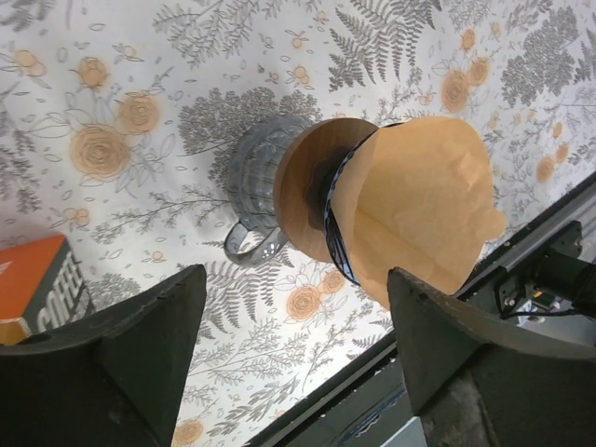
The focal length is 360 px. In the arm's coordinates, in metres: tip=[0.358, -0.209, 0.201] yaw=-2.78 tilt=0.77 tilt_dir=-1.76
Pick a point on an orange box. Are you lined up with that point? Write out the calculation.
Orange box: pixel (44, 295)
Going straight down, the gripper lands at: (197, 202)
Offset right in the picture ≈ -0.103 m
Offset up in the picture ≈ -0.030 m
Picture right, in the arm's axes = (cos(yaw), sin(yaw)) = (cos(-2.78), sin(-2.78)) = (-0.935, -0.354)
Picture up, in the arm's axes = (-sin(yaw), cos(yaw)) = (0.354, -0.935)
Move = offset right × picture right + offset up × picture up = -0.103 × (-0.935, -0.354) + (-0.030) × (0.354, -0.935) = (0.086, 0.065) m
New position = tip + move = (0.358, -0.209) + (0.086, 0.065) = (0.444, -0.144) m
Distance to move = √(0.086² + 0.065²) = 0.108 m
Lined up (within 0.02 m)? 0.108 ≥ 0.02, so no
